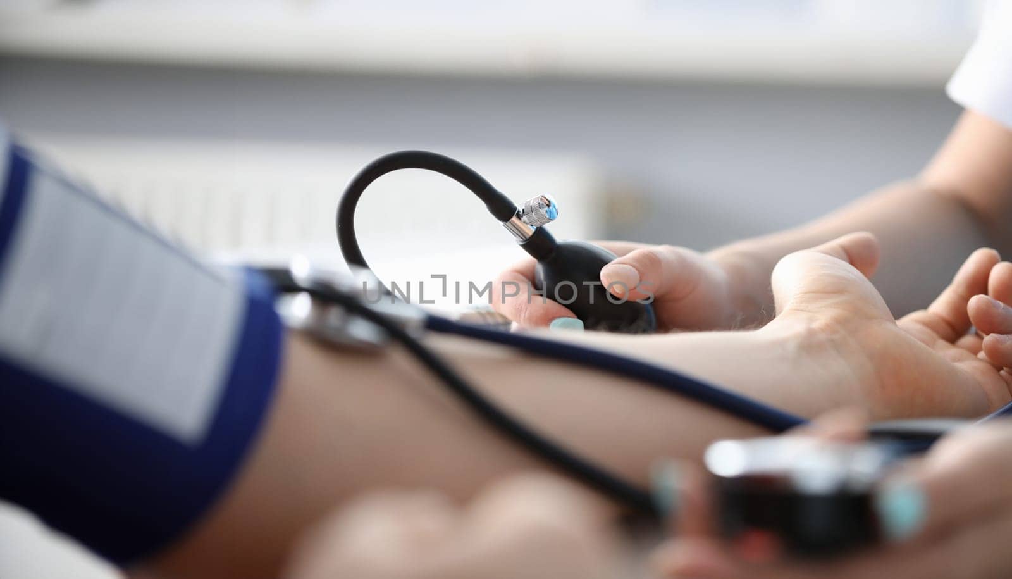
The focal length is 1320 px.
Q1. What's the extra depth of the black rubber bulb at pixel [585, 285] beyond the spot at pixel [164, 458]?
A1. 0.255m

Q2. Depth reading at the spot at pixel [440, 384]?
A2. 0.536m

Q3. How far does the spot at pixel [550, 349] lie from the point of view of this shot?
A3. 0.554m

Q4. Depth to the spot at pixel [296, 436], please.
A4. 0.511m

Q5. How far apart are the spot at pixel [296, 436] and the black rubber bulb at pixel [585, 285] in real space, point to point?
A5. 0.270m

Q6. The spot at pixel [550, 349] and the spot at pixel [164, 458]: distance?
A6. 0.163m

